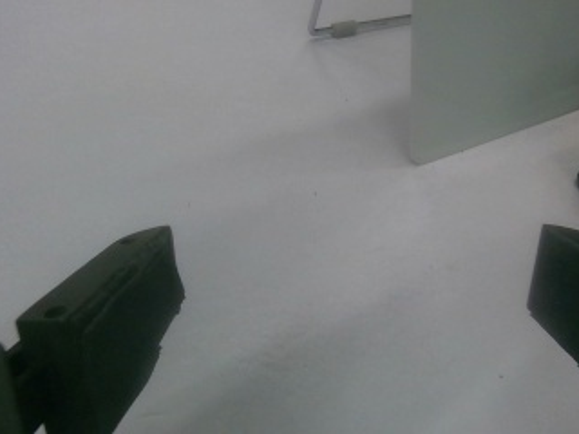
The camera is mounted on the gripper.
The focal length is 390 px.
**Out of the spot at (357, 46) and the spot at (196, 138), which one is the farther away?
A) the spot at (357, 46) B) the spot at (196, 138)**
A

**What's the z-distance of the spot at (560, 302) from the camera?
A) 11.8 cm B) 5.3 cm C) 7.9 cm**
C

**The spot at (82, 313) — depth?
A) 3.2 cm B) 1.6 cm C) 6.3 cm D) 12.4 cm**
C

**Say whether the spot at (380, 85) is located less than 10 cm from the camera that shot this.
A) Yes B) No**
B

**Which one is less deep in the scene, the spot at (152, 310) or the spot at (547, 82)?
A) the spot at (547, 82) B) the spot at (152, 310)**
B

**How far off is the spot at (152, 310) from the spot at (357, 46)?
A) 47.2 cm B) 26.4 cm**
B

